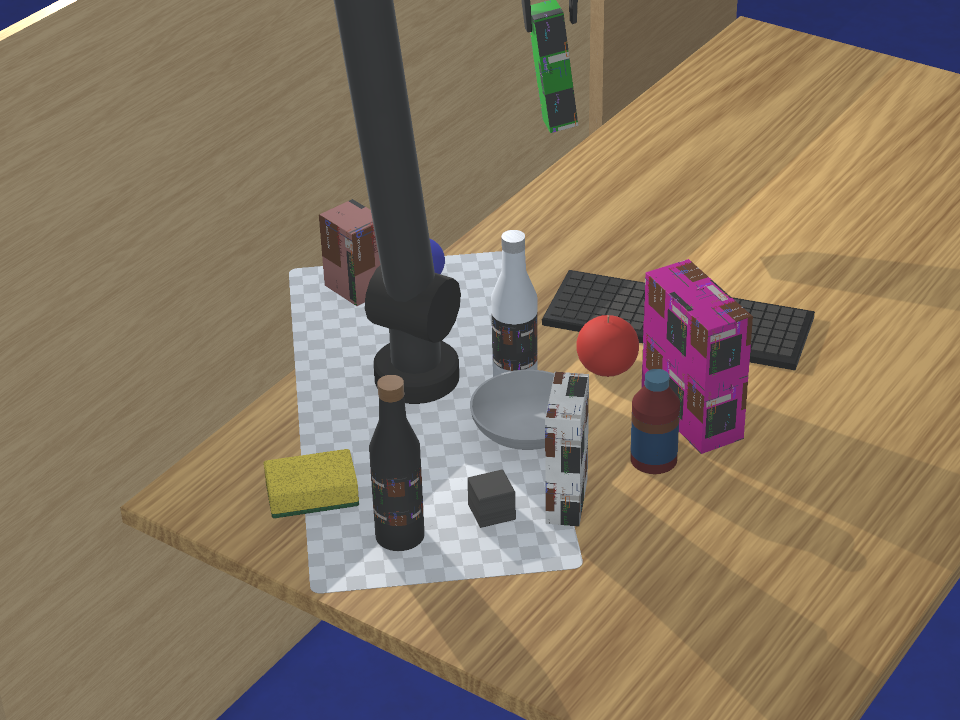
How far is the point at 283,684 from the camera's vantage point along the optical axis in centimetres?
342.1

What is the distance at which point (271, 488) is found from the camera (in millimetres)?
2348

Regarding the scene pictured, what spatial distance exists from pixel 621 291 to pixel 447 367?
1.034 feet

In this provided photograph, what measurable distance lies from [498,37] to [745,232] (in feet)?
2.48

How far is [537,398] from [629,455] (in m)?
0.16

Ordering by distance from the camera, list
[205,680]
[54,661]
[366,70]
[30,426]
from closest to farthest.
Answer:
[366,70], [30,426], [54,661], [205,680]

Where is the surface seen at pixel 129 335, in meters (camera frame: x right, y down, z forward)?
(-0.514, -0.036, 2.812)

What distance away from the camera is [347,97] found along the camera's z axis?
3.08 metres

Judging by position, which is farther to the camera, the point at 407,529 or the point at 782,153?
the point at 782,153

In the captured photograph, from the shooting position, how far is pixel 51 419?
2.73 metres

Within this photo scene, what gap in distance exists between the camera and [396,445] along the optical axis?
2220 mm

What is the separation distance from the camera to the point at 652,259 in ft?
9.22

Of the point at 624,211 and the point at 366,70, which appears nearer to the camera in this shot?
the point at 366,70

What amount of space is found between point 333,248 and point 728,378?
2.077 feet

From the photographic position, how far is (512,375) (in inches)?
99.40

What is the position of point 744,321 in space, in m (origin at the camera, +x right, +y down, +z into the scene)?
(0.324, -0.047, 2.351)

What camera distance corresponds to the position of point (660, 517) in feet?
7.70
